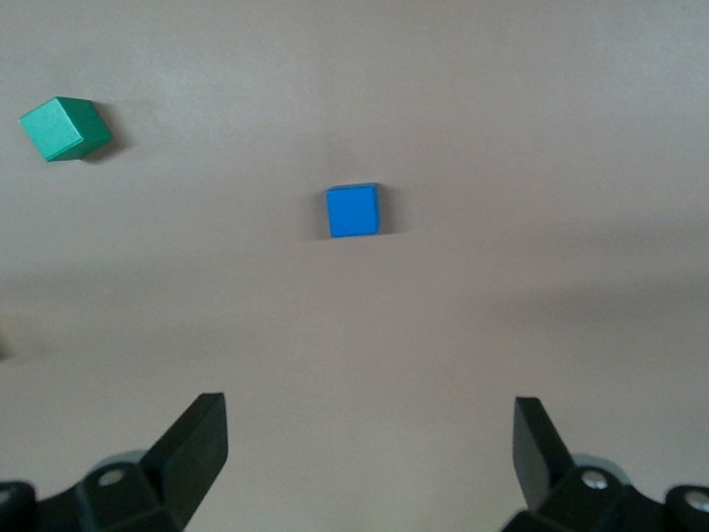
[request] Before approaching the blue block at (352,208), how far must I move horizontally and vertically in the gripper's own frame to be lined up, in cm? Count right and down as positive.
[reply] -4, -4
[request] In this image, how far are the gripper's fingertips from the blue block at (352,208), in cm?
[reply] 35
